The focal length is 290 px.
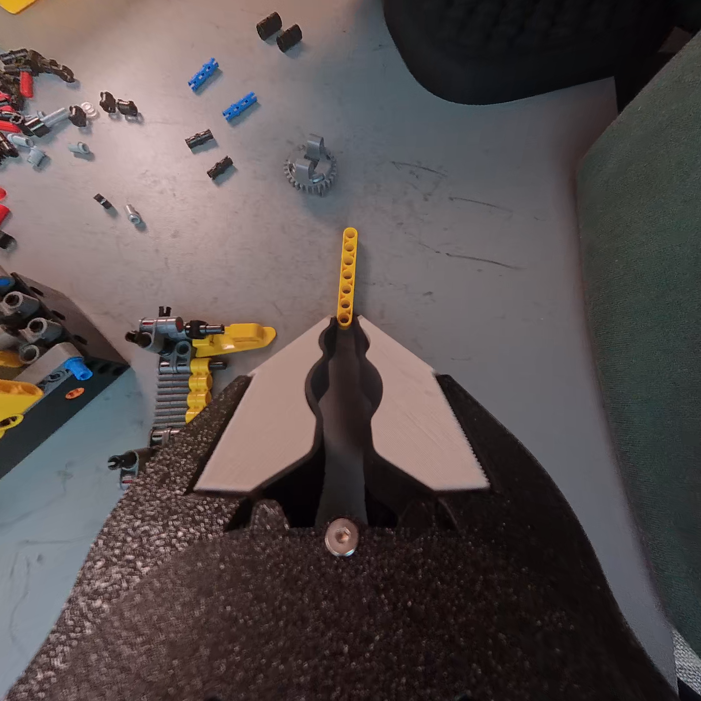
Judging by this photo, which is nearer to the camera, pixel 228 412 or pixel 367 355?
pixel 228 412

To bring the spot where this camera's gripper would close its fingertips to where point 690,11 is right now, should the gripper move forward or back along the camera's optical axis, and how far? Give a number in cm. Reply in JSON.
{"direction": "forward", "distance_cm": 3.4}

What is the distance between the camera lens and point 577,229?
0.171 meters

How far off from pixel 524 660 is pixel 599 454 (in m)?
0.143

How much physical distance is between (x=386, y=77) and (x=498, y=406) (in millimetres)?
218

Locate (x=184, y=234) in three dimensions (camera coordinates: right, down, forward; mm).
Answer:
(-93, -65, 164)

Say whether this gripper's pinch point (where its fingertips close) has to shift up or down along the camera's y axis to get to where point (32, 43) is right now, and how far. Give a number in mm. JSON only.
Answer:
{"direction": "up", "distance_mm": 184}

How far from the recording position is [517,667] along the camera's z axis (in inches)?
1.53

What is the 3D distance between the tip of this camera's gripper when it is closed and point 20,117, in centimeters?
22.5

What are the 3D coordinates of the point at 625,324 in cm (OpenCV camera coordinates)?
(12.7, -1.2, 13.6)

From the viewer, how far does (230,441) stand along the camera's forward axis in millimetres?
74

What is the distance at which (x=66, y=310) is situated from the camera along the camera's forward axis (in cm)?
13.9

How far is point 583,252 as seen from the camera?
0.167 m

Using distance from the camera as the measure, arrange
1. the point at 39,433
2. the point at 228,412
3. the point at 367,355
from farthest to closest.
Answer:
the point at 39,433 → the point at 367,355 → the point at 228,412

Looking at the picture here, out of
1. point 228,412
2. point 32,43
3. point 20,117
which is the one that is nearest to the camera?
point 228,412

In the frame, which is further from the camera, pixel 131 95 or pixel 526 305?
pixel 131 95

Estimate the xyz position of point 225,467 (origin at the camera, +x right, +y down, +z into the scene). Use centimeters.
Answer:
(-2.9, 2.7, 6.8)

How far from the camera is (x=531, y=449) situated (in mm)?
143

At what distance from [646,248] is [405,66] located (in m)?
0.184

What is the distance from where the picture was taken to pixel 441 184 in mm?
176

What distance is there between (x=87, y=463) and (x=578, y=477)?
0.757 feet

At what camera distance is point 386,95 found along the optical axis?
190 mm

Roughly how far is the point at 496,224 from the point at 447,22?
0.419 feet

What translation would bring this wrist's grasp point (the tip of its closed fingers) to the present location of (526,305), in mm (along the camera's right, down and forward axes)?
(96, -10, 7)

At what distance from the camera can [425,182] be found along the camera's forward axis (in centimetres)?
17.6

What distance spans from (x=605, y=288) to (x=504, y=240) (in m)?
0.055

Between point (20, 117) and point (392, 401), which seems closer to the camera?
point (392, 401)
